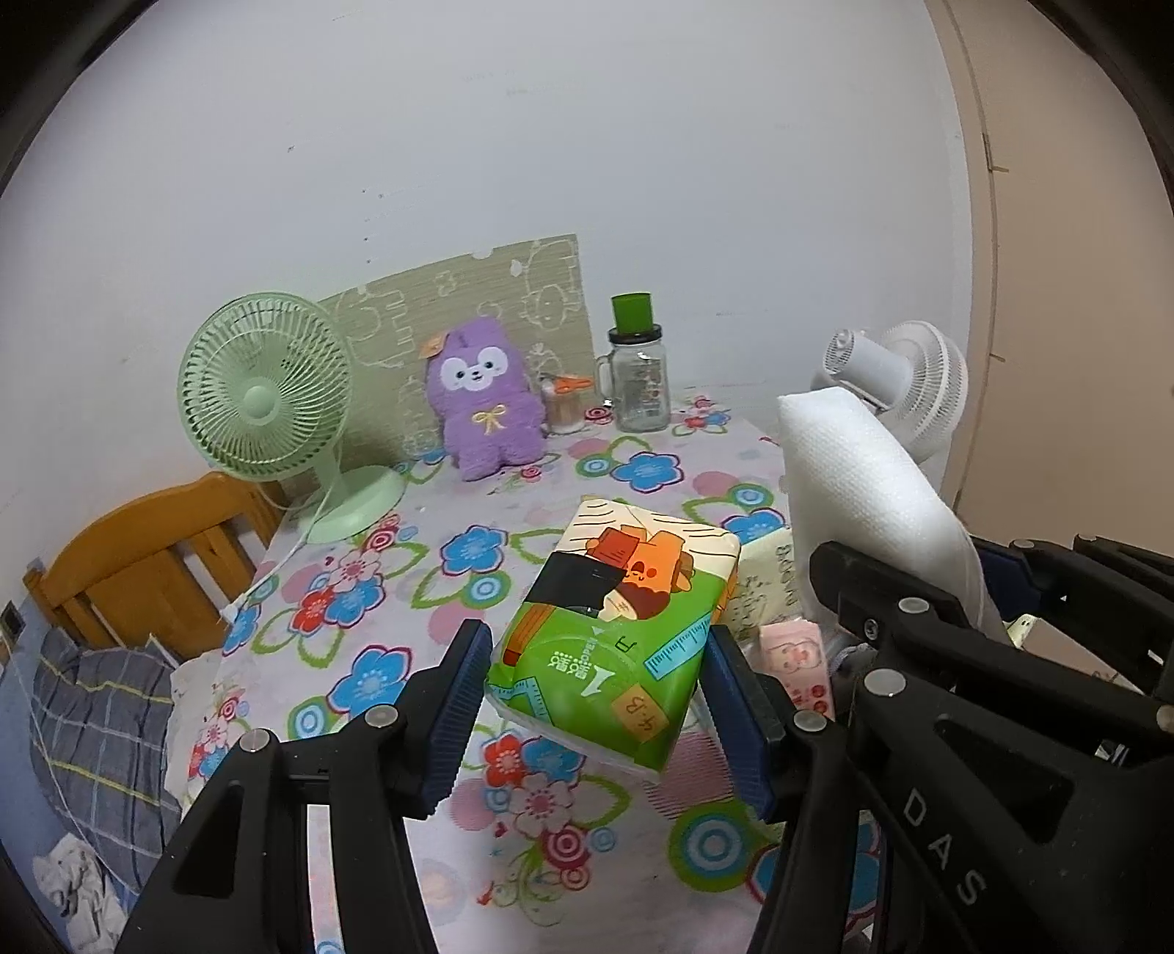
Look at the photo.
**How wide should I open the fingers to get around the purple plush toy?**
13.3 cm

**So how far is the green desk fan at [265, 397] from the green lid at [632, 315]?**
44.8 cm

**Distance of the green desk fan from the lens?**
36.5 cm

